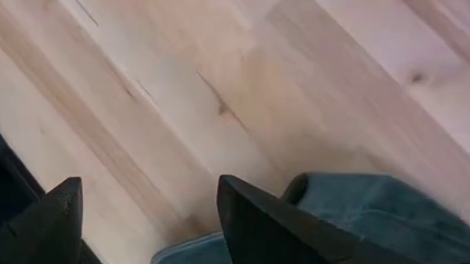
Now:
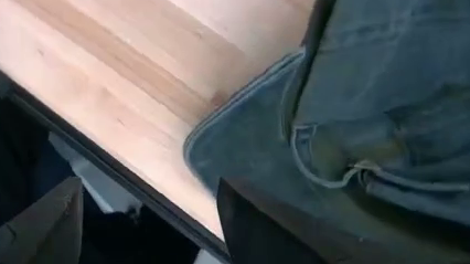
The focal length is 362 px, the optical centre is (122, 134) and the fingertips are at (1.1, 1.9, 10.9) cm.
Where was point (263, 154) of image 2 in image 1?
out of view
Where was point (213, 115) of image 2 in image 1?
[185, 242]
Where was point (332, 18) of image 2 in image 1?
[302, 200]
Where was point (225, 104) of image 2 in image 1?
[198, 237]
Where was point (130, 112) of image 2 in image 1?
[110, 206]
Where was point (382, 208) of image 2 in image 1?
out of view
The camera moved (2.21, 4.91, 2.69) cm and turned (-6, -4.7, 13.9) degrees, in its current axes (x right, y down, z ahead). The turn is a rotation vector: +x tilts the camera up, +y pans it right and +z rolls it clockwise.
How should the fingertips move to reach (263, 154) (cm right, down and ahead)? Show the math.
Match in image 1: out of view, so can't triangulate
Depth by eye ≈ 26.9 cm
Right of the camera = (x - centre x) * depth / focal length = (263 - 122) * 26.9 / 362 = 10.5 cm
Down from the camera = (y - centre y) * depth / focal length = (154 - 134) * 26.9 / 362 = 1.5 cm
Offset = (right, down, depth) - fingertips = (10.5, 1.5, 26.9) - (1.1, 1.9, 10.9) = (9.4, -0.4, 16.0) cm
Would the fingertips close on that exact spot? no
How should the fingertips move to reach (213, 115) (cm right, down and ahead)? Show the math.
Match in image 1: (185, 242)
Lens distortion: small
Without the rotation = (185, 242) rotated by (6, 4.7, -13.9) degrees = (234, 182)
Parallax in y = 182 - 115 = 67 px
Pixels from centre = 182 - 134 = 48 px
Depth = (focal length * move down - pixels from centre * move ahead) / parallax = (362 * 4.91 - 48 * 2.69) / 67 = (1777.42 - 129.12) / 67 = 1648.3 / 67 = 24.6 cm
Right of the camera = (x - centre x) * depth / focal length = (213 - 122) * 24.6 / 362 = 6.2 cm
Down from the camera = (y - centre y) * depth / focal length = (115 - 134) * 24.6 / 362 = -1.3 cm
Offset = (right, down, depth) - fingertips = (6.2, -1.3, 24.6) - (1.1, 1.9, 10.9) = (5.1, -3.2, 13.7) cm
Would the fingertips close on that exact spot? no
